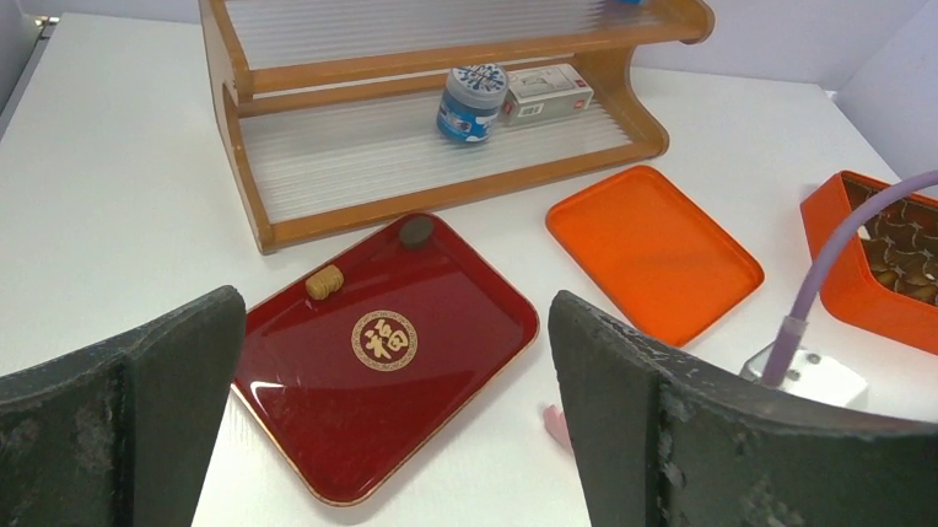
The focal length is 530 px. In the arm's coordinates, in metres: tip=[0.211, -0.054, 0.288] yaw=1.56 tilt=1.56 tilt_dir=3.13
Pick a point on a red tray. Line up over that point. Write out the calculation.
Red tray: pixel (350, 407)
Spot straight below the gripper: (328, 503)
Offset right in the image ≈ 0.010 m
Offset up in the image ≈ 0.071 m
Image right, in the arm's axes = (cos(yaw), sin(yaw)) = (cos(1.56), sin(1.56)) = (0.011, 1.000)
Image up, in the arm's axes = (-sin(yaw), cos(yaw)) = (-1.000, 0.011)
Move = offset right · image right + offset up · image up = 0.010 · (0.011, 1.000) + 0.071 · (-1.000, 0.011) = (-0.071, 0.011) m
Goal = tip + move = (0.211, -0.054) + (-0.071, 0.011) = (0.140, -0.043) m
Length of the move = √((-0.071)² + 0.011²) = 0.072 m
Lined up already (within 0.02 m)? 0.072 ≥ 0.02, so no
